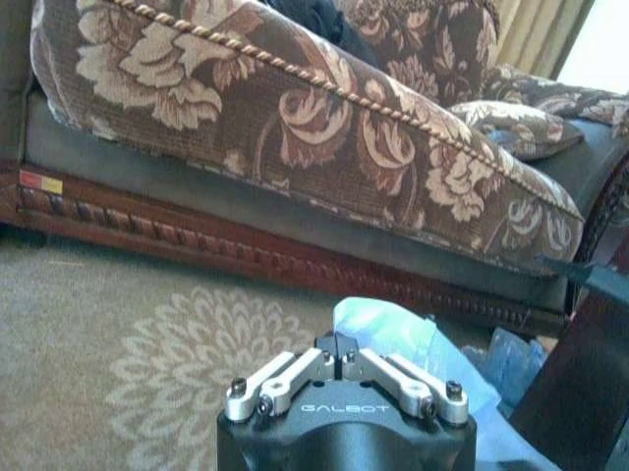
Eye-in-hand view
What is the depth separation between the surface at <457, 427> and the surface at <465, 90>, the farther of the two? 1261 mm
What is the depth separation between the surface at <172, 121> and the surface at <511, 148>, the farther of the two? 496 mm
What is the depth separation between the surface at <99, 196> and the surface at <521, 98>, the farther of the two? 741 mm
